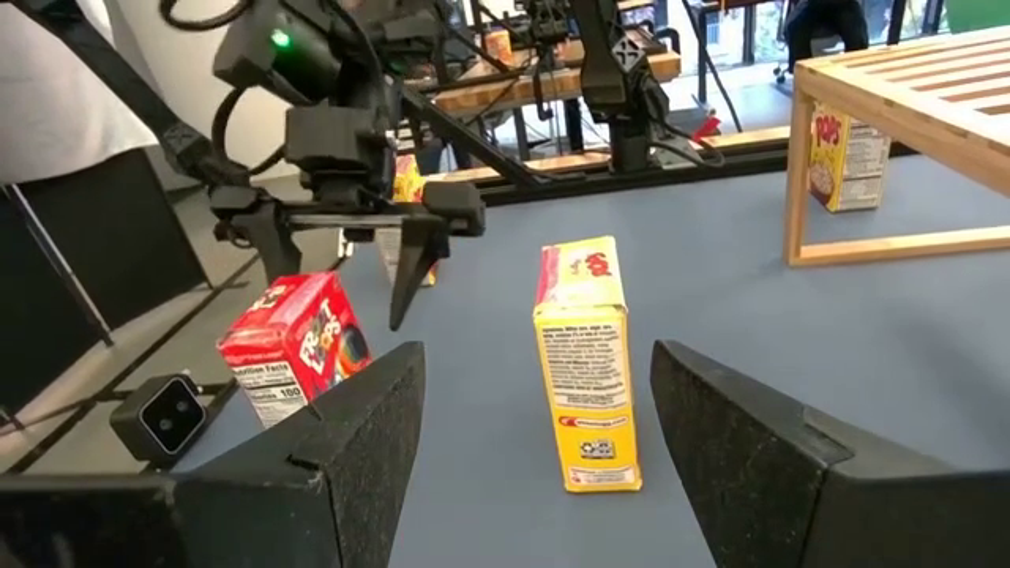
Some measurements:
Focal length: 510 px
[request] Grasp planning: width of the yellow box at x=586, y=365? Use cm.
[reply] That'd be about 4.1 cm.
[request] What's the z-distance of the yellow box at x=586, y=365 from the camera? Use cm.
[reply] I'd estimate 24.0 cm.
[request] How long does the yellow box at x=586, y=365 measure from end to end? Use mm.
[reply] Somewhere around 140 mm.
